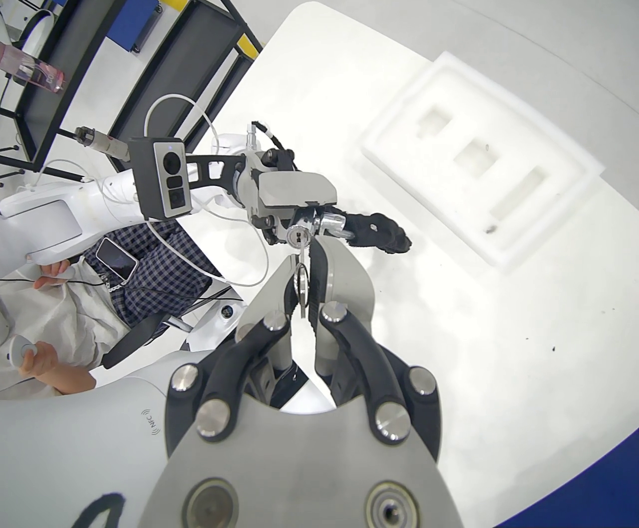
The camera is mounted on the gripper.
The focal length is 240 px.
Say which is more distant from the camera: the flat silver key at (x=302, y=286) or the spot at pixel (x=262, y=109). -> I'd go with the spot at pixel (x=262, y=109).
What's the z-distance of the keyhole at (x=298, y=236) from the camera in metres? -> I'd estimate 0.168 m.
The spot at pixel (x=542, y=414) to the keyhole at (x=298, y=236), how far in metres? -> Close to 0.517 m.
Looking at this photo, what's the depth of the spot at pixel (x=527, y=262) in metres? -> About 0.369 m from the camera.
